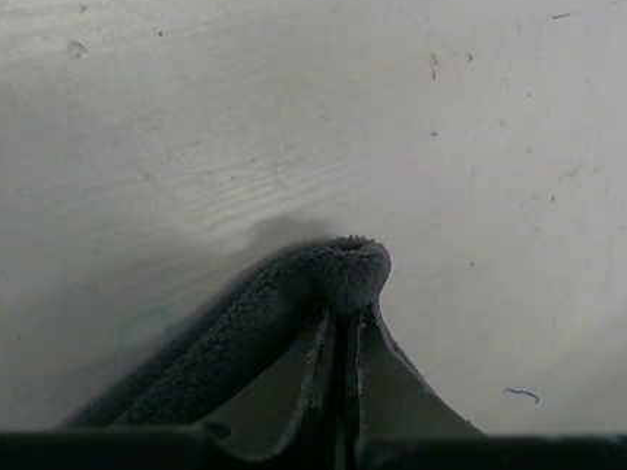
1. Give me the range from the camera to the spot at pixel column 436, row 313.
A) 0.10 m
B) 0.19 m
B)
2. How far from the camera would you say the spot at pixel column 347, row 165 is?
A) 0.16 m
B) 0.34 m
A)
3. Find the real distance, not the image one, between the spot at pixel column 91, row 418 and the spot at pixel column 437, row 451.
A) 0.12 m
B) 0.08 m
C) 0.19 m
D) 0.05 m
A)
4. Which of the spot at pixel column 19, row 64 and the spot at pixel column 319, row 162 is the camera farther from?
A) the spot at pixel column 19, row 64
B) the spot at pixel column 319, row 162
B)
